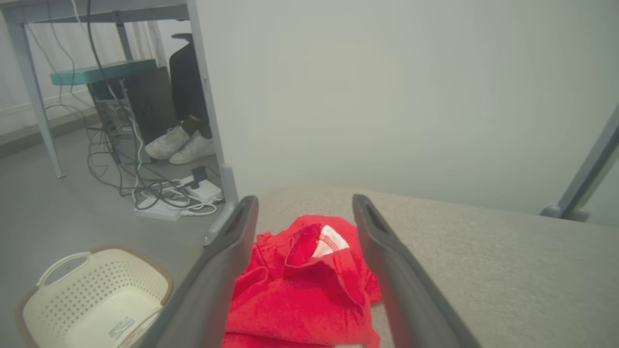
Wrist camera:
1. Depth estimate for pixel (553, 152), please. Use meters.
about 0.539 m
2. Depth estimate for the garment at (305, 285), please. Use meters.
about 0.203 m
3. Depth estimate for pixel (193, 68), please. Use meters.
about 1.254 m
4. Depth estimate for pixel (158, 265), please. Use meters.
about 0.562 m
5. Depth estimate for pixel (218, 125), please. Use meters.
about 0.729 m
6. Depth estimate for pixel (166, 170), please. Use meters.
about 1.274 m
